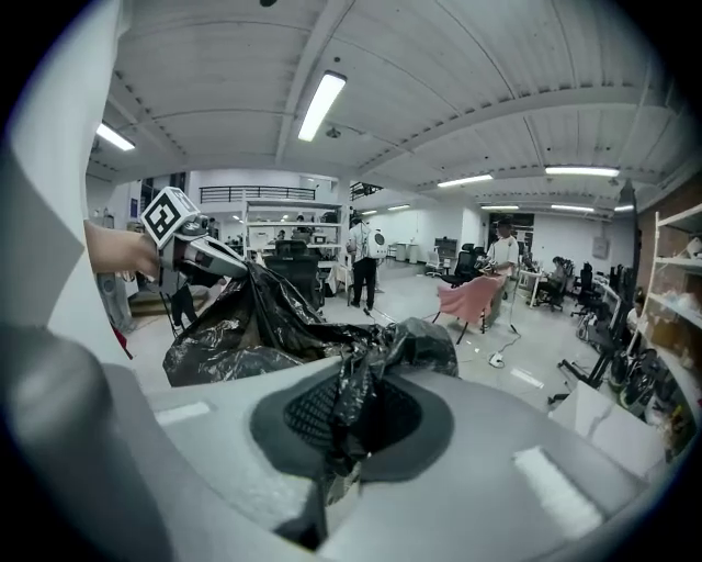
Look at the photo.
Report the depth value at the point at column 257, row 158. In cm, please. 266 cm
Determine whether the point at column 294, row 135 is positioned at a distance of less than 100 cm from the camera. Reply YES or NO. NO
For the log: distance between the point at column 496, row 249 and the point at column 294, row 135 (cm)? 362 cm
Distance of the point at column 438, row 201 relative to the point at column 257, row 158 (cm)? 546 cm
